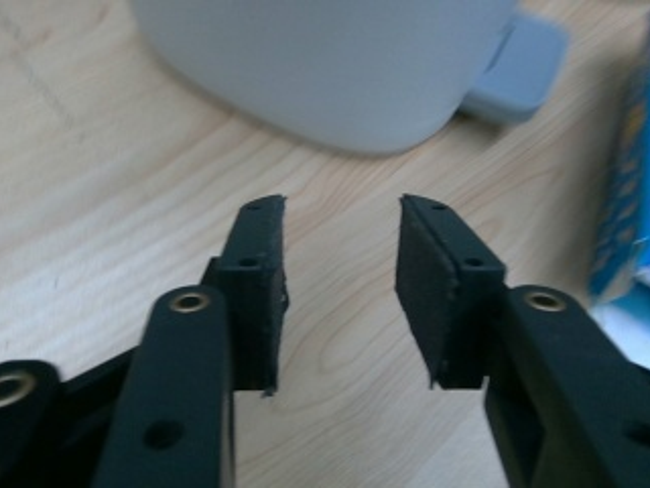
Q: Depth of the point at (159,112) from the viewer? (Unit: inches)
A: 8.2
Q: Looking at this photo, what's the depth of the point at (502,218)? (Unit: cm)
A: 20.3
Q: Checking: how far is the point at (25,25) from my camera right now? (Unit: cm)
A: 22.6
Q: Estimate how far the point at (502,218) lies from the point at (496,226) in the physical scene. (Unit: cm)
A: 0.6
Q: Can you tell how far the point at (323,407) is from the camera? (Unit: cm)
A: 15.6
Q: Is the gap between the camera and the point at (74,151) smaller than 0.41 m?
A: yep
